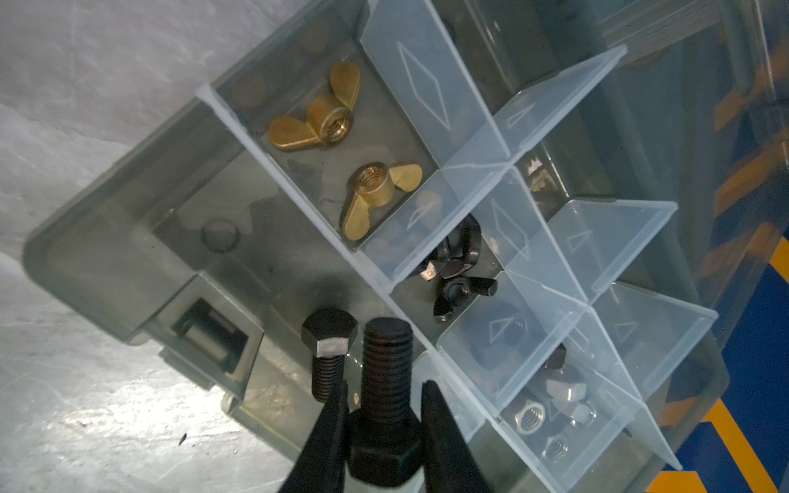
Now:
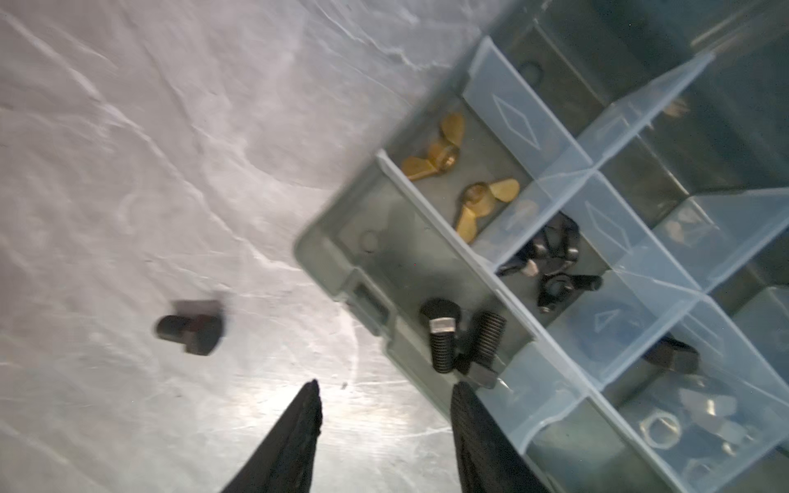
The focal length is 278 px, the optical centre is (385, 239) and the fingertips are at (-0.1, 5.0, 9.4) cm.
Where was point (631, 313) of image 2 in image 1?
[518, 315]
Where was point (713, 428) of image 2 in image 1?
[569, 411]
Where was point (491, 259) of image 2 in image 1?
[388, 268]
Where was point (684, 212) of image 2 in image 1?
[566, 216]
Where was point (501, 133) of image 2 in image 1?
[404, 101]
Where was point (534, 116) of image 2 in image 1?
[449, 86]
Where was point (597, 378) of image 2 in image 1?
[493, 404]
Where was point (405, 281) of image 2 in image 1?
[278, 287]
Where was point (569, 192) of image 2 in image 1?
[483, 190]
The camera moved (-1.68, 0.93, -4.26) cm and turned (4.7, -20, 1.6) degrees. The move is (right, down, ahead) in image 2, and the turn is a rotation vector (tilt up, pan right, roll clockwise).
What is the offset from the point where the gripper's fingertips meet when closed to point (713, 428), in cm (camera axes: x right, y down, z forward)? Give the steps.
In image 1: (569, 411)
Lens distortion: small
With the camera's turn undone = (569, 411) rotated by (-4.7, 20, -1.6) degrees = (796, 520)
Disparity in y = 520 − 428 = 92 px
Pixels from centre = 520 − 239 = 281 px
Depth = (focal length × move down − pixels from centre × move ahead) ÷ disparity = (278 × 0.93 − 281 × (-4.26)) ÷ 92 = (258.54 − (-1197.06)) ÷ 92 = 1455.6 ÷ 92 = 15.8 cm
Right of the camera ≈ 18.7 cm
Down from the camera ≈ 10.1 cm
Offset = (right, down, depth) − fingertips = (18.7, 10.1, 15.8) − (-0.1, 5.0, 9.4) = (18.8, 5.1, 6.4) cm
Between the fingers? no
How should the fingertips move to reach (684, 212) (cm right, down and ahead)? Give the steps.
In image 1: (566, 216)
Lens distortion: small
With the camera's turn undone = (566, 216) rotated by (-4.7, 20, -1.6) degrees = (752, 226)
Disparity in x = 752 − 684 = 68 px
Pixels from centre = 752 − 385 = 367 px
Depth = (focal length × move right − pixels from centre × move ahead) ÷ disparity = (278 × (-1.68) − 367 × (-4.26)) ÷ 68 = (-467.04 − (-1563.42)) ÷ 68 = 1096.38 ÷ 68 = 16.1 cm
Right of the camera ≈ 17.4 cm
Down from the camera ≈ -1.4 cm
Offset = (right, down, depth) − fingertips = (17.4, -1.4, 16.1) − (-0.1, 5.0, 9.4) = (17.5, -6.4, 6.7) cm
Between the fingers? no
